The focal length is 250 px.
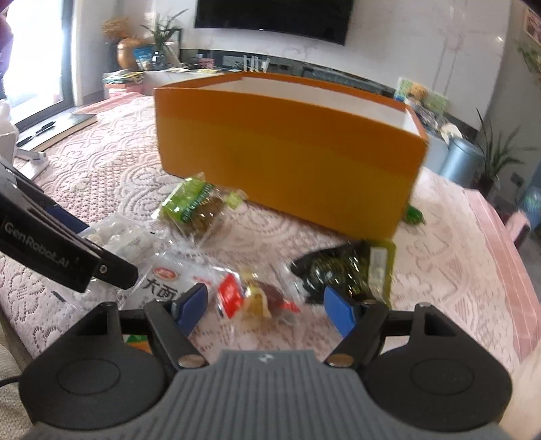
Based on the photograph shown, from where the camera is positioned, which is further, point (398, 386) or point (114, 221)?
point (114, 221)

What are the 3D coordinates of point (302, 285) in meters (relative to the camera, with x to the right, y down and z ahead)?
(0.028, 0.046, 0.205)

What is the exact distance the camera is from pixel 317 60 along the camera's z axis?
1.504m

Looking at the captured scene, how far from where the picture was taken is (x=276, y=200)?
25.6 centimetres

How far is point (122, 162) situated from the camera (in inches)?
12.45

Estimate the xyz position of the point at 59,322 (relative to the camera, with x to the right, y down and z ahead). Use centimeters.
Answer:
(-16.3, 7.2, 13.7)

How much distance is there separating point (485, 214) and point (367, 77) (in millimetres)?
1514

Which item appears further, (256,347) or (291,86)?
(291,86)

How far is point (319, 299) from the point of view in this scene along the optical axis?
0.609 feet

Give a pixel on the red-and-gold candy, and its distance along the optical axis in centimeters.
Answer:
(250, 296), 15.6 centimeters

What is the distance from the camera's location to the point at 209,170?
10.72 inches

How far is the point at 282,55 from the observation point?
5.113ft

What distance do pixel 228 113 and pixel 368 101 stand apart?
0.235 m

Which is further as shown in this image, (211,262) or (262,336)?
(211,262)

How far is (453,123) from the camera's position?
137.8 cm

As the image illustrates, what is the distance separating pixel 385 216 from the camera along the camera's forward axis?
0.692 ft

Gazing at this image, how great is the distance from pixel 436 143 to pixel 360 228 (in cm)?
157.3

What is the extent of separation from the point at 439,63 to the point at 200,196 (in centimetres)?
191.4
